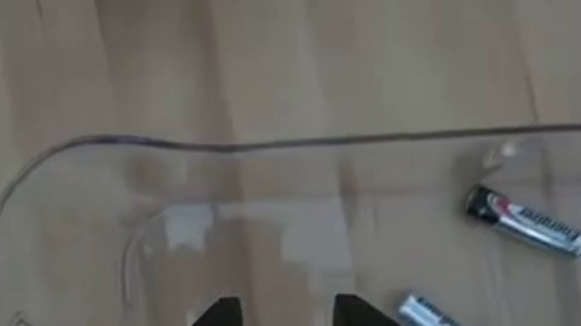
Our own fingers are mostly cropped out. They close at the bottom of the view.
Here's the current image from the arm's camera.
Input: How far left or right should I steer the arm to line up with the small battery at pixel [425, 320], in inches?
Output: right 2.7
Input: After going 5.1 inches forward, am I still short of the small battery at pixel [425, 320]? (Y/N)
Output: N
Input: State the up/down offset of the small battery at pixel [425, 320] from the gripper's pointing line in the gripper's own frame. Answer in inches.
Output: down 2.3
